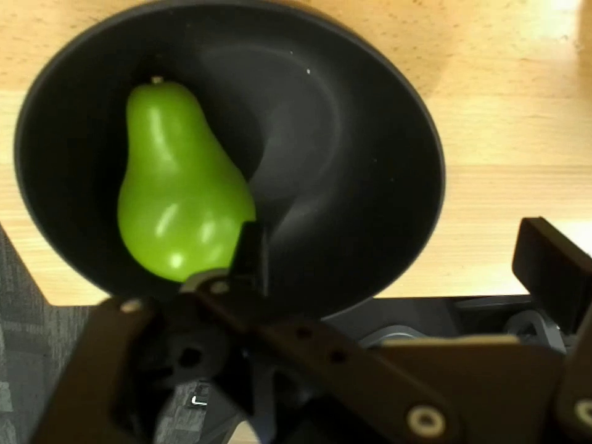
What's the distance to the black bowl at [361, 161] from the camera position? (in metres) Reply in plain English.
Seen from the camera, the black bowl at [361, 161] lies at a depth of 0.221 metres.

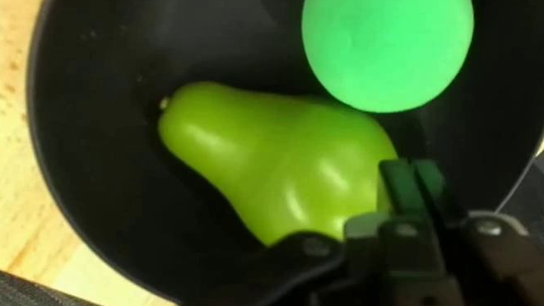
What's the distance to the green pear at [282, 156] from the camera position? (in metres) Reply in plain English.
Seen from the camera, the green pear at [282, 156] lies at a depth of 0.218 metres.

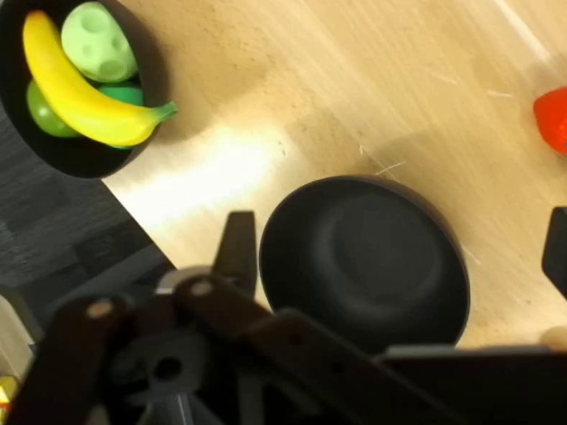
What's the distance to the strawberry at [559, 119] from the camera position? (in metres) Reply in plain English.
Seen from the camera, the strawberry at [559, 119] lies at a depth of 0.311 metres.

